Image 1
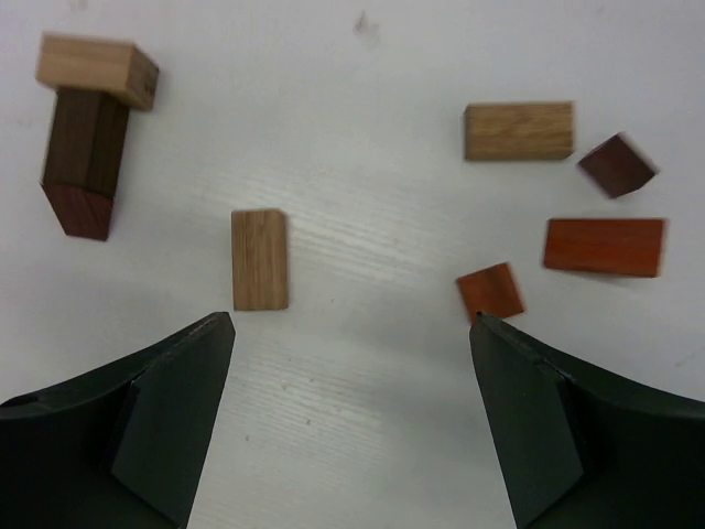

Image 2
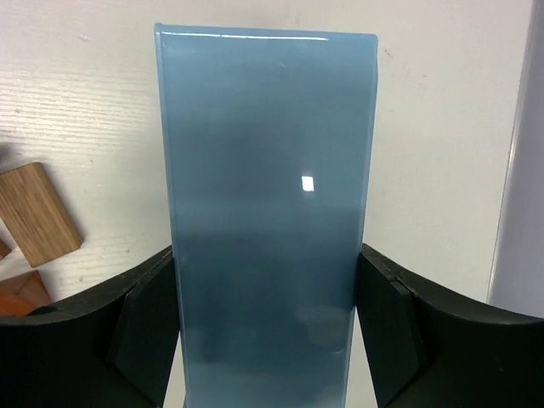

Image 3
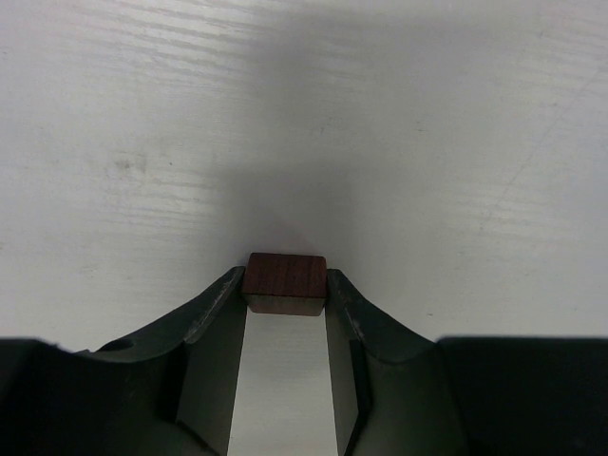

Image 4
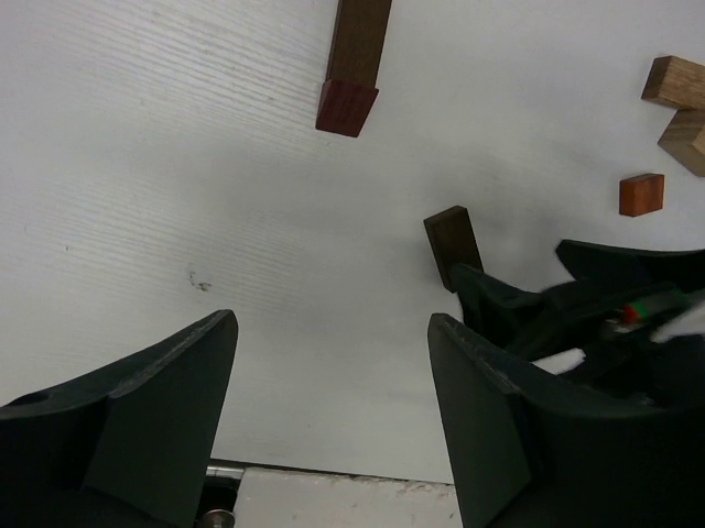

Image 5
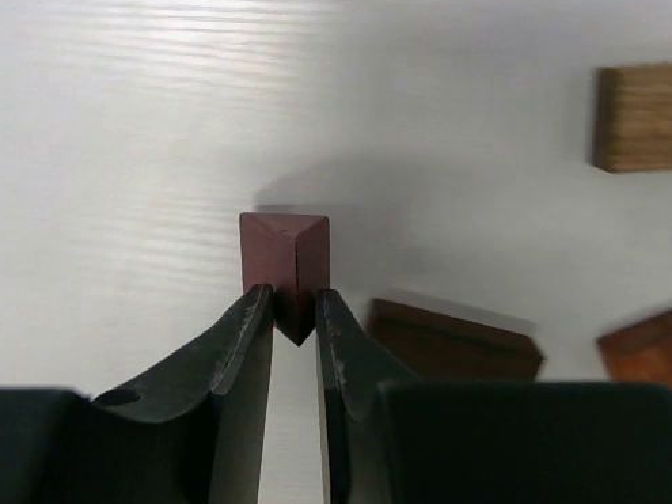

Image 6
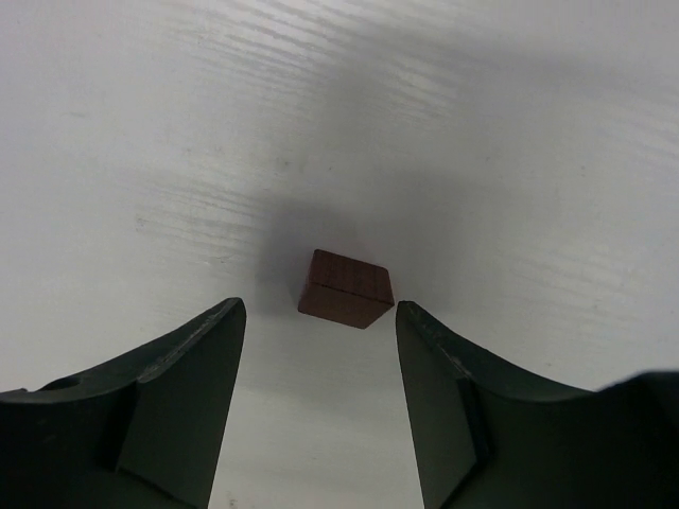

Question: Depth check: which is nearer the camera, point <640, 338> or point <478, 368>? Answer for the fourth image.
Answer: point <478, 368>

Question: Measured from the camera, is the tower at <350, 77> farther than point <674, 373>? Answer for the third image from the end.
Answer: yes

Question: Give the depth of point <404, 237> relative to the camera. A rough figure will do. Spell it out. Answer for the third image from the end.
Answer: three hundred sixteen millimetres

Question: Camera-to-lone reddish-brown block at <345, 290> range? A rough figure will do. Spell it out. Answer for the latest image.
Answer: one hundred forty-seven millimetres

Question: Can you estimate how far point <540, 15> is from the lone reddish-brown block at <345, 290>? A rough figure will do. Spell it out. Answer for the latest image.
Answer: one hundred seven millimetres

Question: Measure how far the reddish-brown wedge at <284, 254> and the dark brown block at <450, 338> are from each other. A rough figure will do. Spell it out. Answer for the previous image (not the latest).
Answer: sixty-six millimetres

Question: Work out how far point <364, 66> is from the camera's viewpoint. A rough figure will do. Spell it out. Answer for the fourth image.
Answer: two hundred fifty-two millimetres

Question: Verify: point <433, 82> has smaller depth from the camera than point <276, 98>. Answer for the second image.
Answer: no

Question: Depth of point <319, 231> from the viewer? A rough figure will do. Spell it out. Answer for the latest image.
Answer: one hundred fifty-six millimetres

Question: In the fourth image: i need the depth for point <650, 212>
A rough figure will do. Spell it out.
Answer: three hundred forty-eight millimetres

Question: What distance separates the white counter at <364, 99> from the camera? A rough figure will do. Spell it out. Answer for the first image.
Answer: two hundred sixty-eight millimetres

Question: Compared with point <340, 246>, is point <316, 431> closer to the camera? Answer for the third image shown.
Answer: no

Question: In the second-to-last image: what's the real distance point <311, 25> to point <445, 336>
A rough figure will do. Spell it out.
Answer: one hundred eight millimetres

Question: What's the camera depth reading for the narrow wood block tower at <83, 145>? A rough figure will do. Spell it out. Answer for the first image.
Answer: two hundred fifty-three millimetres

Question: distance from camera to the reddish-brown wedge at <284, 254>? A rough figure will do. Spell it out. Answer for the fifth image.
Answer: one hundred forty-nine millimetres

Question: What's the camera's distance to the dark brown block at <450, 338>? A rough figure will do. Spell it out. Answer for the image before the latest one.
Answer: one hundred seventy-eight millimetres

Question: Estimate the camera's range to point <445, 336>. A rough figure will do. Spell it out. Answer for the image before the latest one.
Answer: one hundred seventy-eight millimetres

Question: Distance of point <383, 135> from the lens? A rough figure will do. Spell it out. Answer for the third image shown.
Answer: one hundred thirty-two millimetres

